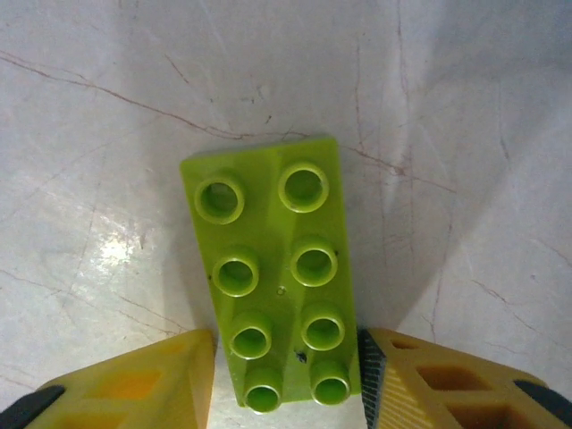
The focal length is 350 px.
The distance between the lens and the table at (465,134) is 76 millimeters.
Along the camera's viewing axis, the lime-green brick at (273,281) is 76 millimeters out.
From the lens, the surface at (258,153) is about 68 millimeters away.
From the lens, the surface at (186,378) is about 69 millimeters away.
